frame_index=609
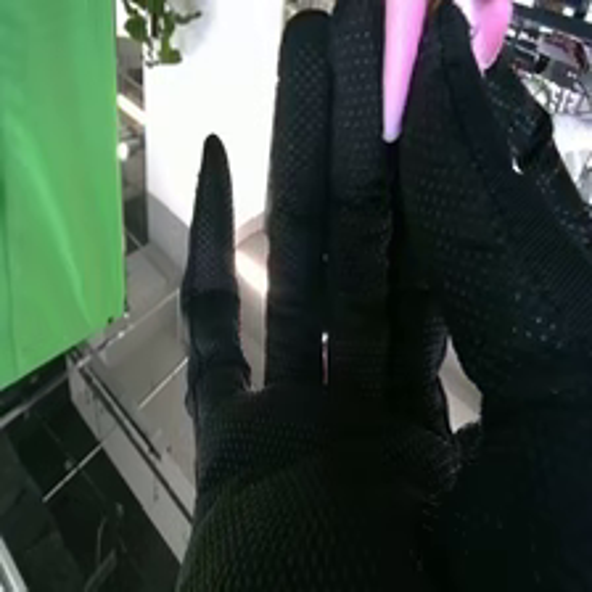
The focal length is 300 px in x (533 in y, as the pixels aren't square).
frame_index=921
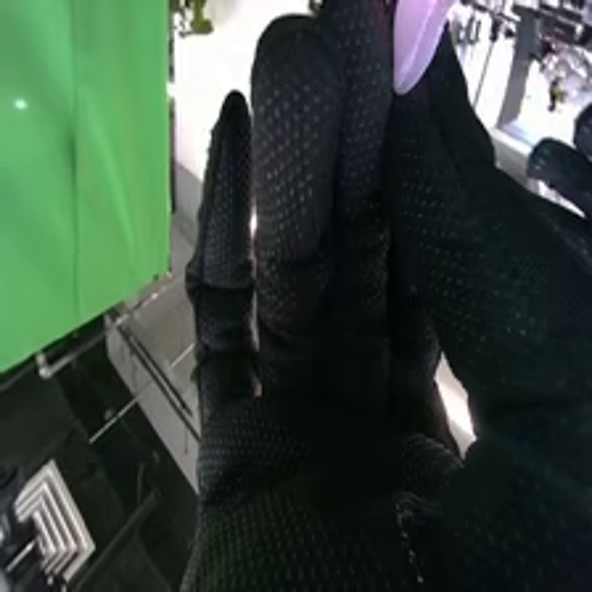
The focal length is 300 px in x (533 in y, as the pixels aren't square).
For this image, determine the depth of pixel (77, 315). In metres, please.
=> 1.36 metres.
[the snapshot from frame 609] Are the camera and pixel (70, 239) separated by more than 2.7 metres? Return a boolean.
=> False
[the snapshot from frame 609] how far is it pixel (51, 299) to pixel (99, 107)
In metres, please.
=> 0.51 metres.
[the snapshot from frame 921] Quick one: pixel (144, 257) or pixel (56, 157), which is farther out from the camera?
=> Pixel (144, 257).
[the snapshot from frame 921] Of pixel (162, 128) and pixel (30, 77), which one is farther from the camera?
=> Pixel (162, 128).
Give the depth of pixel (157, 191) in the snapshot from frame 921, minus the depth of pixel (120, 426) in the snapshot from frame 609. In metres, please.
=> -1.18 metres.
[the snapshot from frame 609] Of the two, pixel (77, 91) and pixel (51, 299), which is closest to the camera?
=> Pixel (77, 91).
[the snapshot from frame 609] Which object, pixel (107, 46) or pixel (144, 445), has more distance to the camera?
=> Pixel (144, 445).
